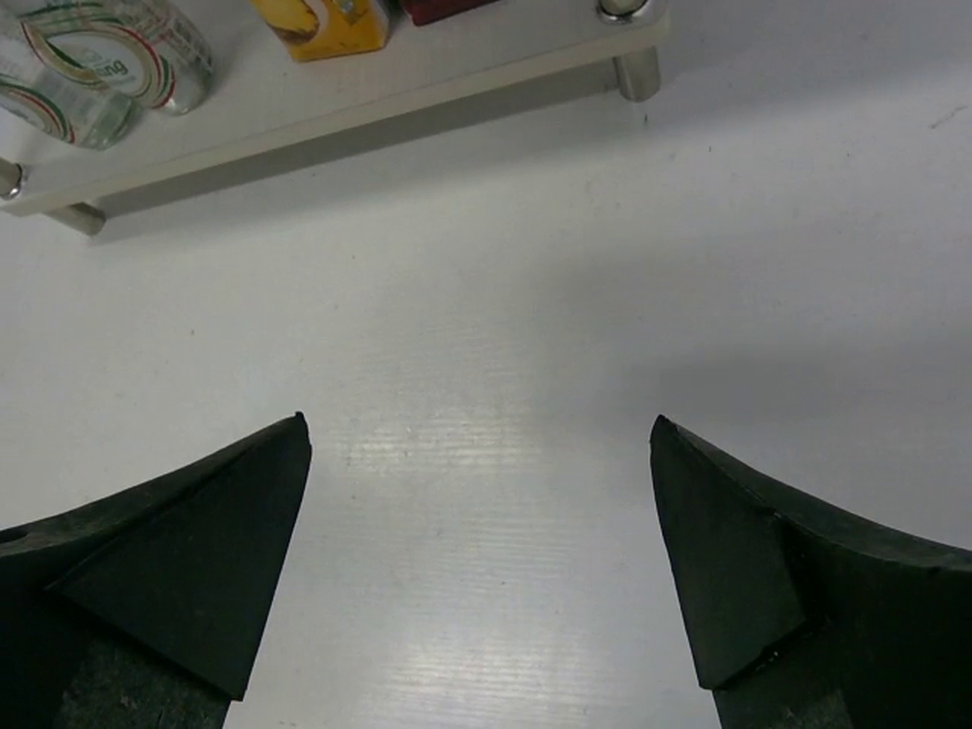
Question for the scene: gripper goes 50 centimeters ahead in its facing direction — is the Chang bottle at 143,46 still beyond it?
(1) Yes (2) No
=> 2
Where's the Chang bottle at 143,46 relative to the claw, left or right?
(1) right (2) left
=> 2
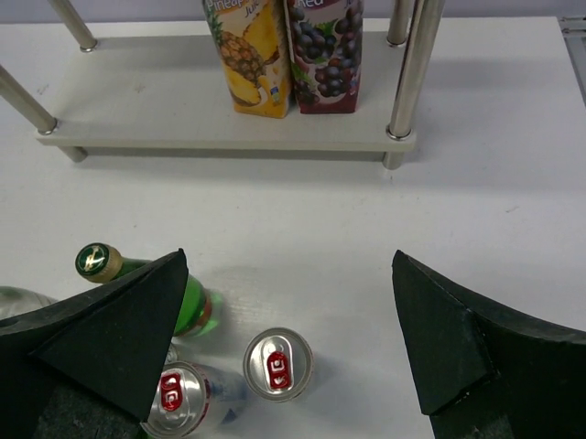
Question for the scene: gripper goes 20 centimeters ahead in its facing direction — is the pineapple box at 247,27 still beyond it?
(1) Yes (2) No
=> 1
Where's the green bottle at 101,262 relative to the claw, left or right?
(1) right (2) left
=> 2
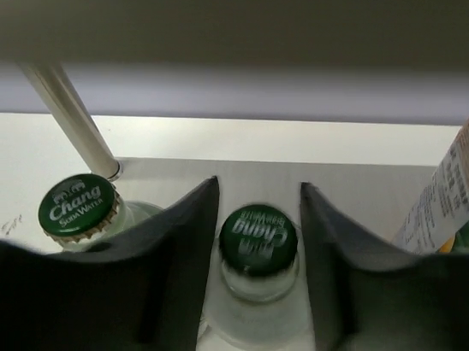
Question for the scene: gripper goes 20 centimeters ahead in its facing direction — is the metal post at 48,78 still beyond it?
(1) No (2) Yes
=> 1
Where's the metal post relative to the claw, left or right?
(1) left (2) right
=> 1
